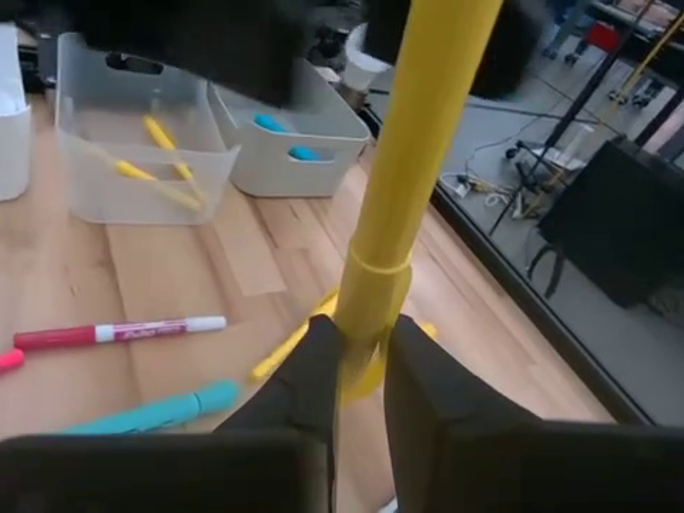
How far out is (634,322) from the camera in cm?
222.0

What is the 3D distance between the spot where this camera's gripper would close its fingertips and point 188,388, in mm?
227

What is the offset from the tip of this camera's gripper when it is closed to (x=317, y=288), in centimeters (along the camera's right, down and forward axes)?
(-2.6, 0.9, 30.3)

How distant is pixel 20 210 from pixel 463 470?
1.334ft

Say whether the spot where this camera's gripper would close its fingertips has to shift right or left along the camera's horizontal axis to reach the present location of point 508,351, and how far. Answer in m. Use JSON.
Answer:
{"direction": "right", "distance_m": 0.152}

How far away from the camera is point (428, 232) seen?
0.55 metres

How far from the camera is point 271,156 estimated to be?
1.455 ft

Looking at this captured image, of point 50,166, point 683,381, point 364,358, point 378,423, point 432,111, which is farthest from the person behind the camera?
point 683,381

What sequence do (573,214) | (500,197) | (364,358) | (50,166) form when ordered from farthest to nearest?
(500,197) > (573,214) > (50,166) > (364,358)

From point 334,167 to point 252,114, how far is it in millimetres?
172

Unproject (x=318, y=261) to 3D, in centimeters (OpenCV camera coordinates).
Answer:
(-2.3, 0.5, 43.9)

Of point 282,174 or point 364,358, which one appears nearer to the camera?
point 364,358

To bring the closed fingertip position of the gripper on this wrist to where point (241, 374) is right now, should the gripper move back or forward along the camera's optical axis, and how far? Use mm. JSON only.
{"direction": "forward", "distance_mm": 212}

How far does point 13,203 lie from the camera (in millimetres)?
354

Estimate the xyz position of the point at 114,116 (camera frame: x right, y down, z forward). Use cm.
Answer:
(-24.5, -15.1, 48.3)

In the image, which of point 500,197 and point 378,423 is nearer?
point 378,423

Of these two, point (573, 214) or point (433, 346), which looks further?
point (573, 214)

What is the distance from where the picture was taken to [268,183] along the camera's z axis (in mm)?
466

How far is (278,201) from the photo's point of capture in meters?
0.49

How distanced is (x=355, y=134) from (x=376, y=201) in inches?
17.62

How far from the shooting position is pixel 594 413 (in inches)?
16.80

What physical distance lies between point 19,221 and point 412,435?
0.38 meters

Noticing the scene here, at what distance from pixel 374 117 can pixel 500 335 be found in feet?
1.25

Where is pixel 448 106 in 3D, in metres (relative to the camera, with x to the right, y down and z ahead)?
(0.016, -0.023, 0.071)

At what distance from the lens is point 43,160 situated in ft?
1.32

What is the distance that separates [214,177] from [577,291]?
2.22m

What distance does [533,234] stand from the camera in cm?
249.0
